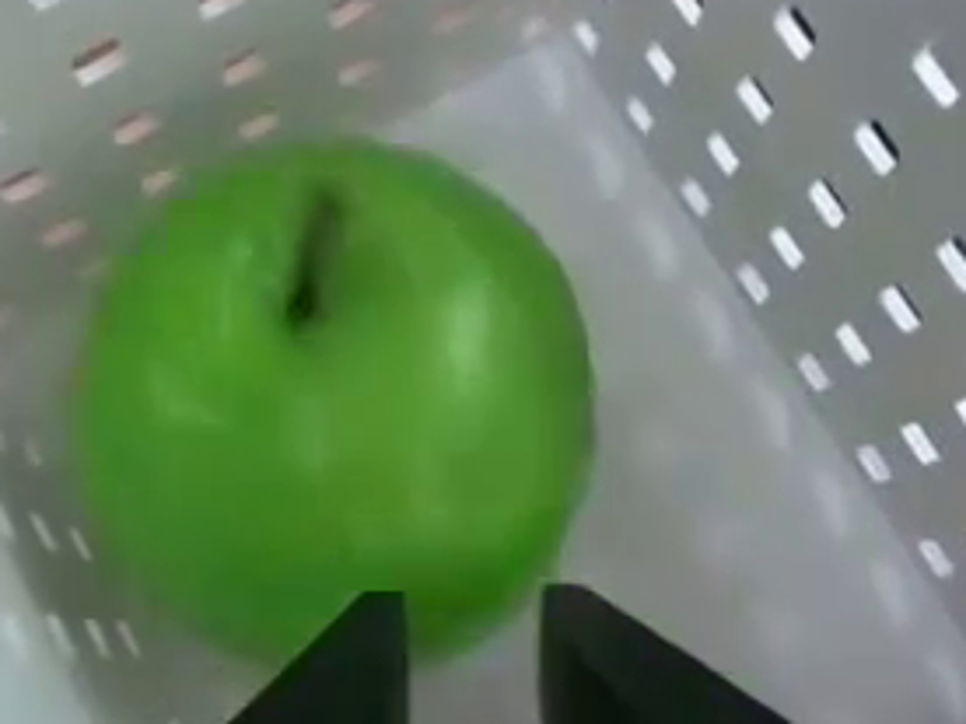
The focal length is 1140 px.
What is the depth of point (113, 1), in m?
0.150
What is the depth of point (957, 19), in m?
0.131
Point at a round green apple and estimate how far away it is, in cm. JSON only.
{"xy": [334, 393], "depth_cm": 14.1}
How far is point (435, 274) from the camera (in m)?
0.146
